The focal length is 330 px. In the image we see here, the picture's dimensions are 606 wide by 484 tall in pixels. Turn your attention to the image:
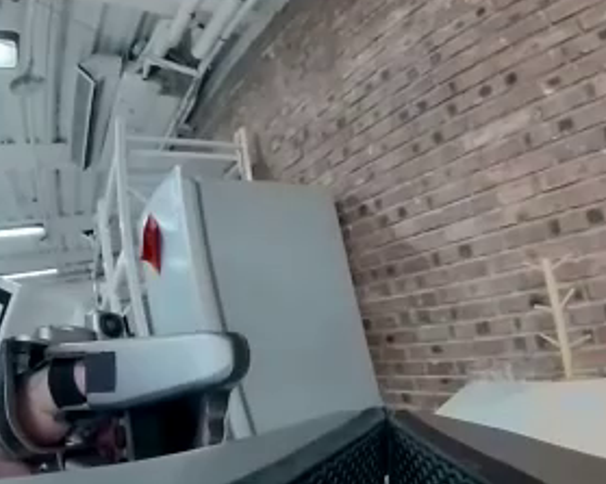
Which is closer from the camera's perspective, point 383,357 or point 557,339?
point 557,339

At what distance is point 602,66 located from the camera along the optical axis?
1.679ft

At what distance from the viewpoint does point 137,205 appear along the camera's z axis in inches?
51.93

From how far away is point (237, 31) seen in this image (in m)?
1.861

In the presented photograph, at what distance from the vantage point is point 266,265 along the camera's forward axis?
0.957 meters

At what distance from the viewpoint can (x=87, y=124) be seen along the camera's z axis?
86.17 inches

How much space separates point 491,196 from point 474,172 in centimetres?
8.7

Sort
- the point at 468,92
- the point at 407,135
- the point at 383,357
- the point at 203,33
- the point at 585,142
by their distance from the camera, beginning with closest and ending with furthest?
the point at 585,142, the point at 468,92, the point at 407,135, the point at 383,357, the point at 203,33

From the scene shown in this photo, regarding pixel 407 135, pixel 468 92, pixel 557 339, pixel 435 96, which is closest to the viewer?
pixel 557 339

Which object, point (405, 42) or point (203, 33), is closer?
point (405, 42)

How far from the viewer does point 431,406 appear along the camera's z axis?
0.997m

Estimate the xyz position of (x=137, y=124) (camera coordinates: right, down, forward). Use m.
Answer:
(-1.233, -0.845, 2.325)

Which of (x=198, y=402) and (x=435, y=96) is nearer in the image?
(x=198, y=402)

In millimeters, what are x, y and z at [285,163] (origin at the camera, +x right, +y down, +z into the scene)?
(-87, -365, 1535)

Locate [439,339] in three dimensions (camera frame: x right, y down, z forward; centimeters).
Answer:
(42.7, 31.7, 95.5)

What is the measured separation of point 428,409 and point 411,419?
112.9 centimetres

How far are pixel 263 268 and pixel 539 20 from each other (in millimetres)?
1026

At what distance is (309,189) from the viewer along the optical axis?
3.711 ft

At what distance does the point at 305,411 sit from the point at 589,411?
2.433 ft

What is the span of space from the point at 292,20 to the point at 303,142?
64.1 cm

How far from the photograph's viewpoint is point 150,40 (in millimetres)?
1747

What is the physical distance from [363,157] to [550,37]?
2.335 ft

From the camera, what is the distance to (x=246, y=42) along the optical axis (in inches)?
70.85
